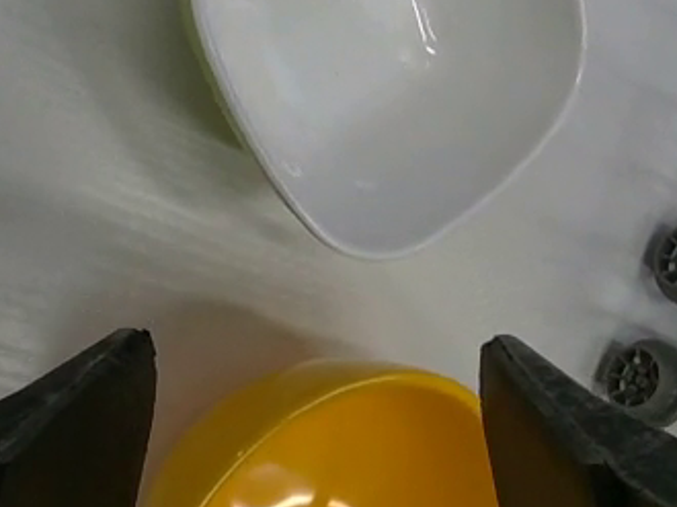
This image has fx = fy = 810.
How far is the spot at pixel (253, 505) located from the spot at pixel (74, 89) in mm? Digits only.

127

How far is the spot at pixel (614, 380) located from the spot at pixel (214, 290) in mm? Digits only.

182

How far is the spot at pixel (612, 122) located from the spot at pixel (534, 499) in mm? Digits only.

219

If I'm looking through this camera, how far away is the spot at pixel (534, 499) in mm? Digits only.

107

